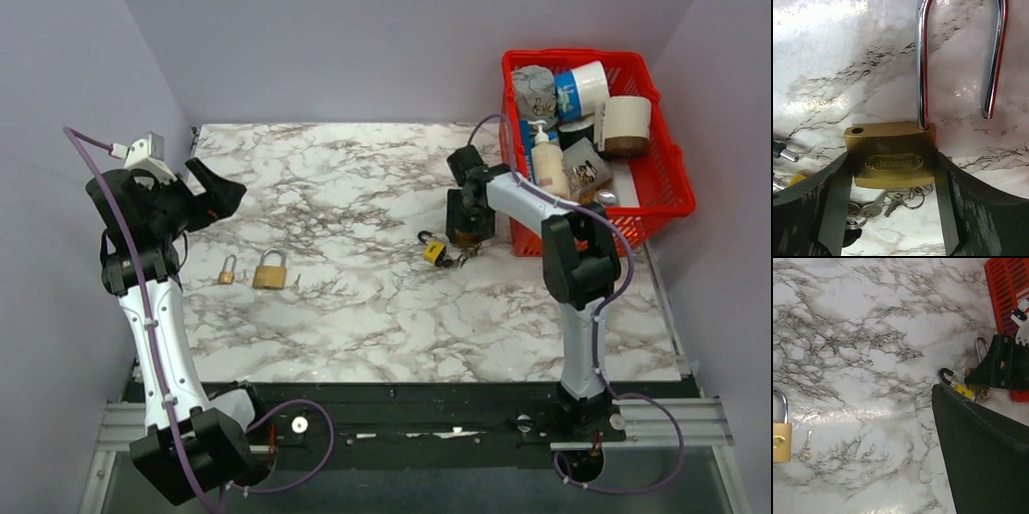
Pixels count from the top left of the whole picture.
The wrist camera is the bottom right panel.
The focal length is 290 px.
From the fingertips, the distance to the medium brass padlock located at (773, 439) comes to 27 centimetres.
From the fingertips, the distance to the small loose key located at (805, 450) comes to 30 centimetres.
